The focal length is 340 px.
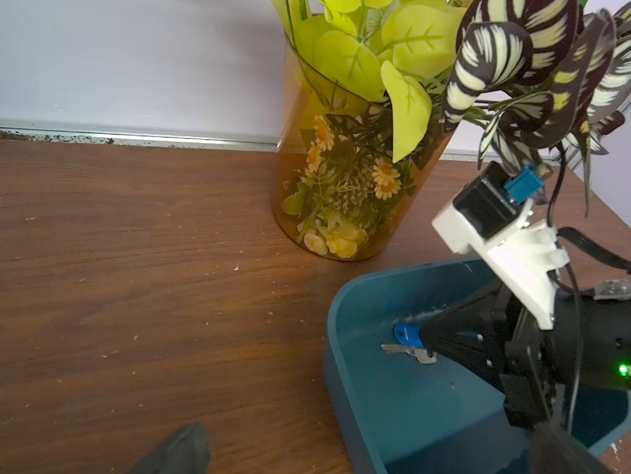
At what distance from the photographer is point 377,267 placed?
363 mm

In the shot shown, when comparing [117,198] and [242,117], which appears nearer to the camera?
[117,198]

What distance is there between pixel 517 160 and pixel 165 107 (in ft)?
1.232

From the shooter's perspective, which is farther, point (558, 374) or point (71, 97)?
point (71, 97)

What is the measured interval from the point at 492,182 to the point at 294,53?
0.164m

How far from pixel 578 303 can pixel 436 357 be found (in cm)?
14.7

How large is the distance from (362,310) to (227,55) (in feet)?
0.961

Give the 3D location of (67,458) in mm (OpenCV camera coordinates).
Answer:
(-141, 119, 221)

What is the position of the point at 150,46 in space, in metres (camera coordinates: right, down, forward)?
(-0.160, -0.178, 0.363)

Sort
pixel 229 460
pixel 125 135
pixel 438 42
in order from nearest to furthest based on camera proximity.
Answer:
pixel 438 42 → pixel 229 460 → pixel 125 135

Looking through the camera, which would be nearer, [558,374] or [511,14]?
[511,14]

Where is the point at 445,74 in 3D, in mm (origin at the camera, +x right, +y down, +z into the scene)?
(71, -82, 175)

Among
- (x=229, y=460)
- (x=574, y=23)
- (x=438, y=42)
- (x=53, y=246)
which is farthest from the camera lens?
(x=53, y=246)

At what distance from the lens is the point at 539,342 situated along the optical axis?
18.2cm

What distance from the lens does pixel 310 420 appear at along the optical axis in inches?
10.07

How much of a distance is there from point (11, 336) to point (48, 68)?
239mm

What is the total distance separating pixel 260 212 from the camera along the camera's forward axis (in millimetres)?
379

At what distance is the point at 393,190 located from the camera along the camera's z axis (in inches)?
11.36

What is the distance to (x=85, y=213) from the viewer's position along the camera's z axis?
33.5 cm

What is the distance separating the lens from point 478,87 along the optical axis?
0.150 metres

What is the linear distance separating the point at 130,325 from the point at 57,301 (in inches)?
2.13

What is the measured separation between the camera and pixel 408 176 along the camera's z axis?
0.939 feet

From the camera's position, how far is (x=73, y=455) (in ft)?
0.730
